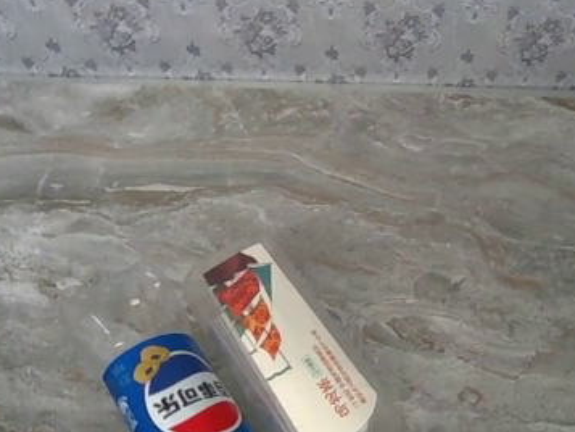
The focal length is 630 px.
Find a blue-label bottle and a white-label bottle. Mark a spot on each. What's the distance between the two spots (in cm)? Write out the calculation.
Blue-label bottle: at (182, 416), depth ≈ 30.4 cm
White-label bottle: at (287, 355), depth ≈ 32.2 cm
Difference across the image ≈ 5.5 cm
Depth difference = 32.2 - 30.4 = 1.8 cm
Distance = √(difference across the image² + depth difference²) = √(5.5² + 1.8²) = 5.8 cm
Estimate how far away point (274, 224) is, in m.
0.447
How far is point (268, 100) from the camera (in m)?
0.518
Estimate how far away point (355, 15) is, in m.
0.502
